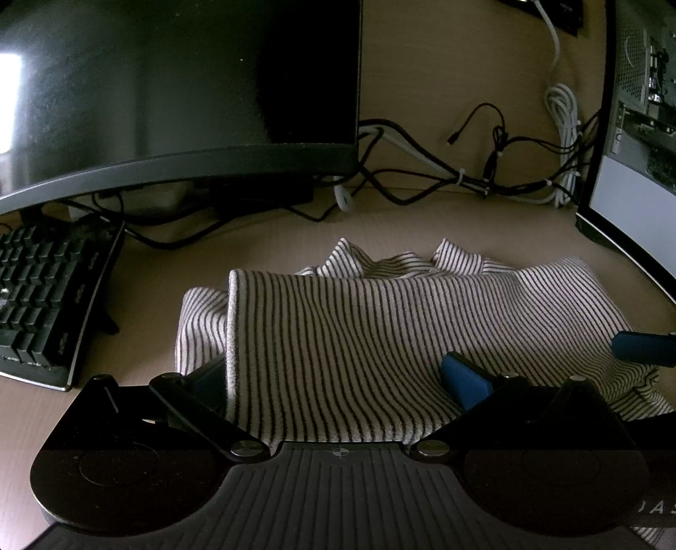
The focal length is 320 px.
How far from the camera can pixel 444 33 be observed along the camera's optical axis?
284 millimetres

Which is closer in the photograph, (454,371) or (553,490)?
(553,490)

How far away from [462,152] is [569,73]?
209 millimetres

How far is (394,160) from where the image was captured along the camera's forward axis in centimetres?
37.1

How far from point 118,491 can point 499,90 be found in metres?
0.487

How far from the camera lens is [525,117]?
13.30 inches

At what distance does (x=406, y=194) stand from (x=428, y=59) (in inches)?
7.12

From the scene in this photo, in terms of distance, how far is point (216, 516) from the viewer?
4.1 cm

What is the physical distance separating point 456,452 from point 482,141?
1.375ft

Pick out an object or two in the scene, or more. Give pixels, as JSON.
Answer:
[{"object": "tan tabletop", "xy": [169, 262]}, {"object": "dark monitor", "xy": [169, 93]}, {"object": "computer case", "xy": [642, 85]}, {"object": "black keyboard", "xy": [38, 296]}]

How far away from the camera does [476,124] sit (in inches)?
13.89

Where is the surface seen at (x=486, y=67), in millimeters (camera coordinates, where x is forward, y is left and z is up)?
(308, -196, 280)

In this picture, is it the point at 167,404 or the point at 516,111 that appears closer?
the point at 167,404

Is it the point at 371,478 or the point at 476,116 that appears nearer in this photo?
the point at 371,478

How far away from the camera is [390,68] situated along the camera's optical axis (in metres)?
0.312

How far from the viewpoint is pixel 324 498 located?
0.048 meters

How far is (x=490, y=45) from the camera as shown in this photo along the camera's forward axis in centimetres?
28.9

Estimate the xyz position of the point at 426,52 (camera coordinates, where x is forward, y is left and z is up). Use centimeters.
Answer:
(30.1, -11.1, 28.0)
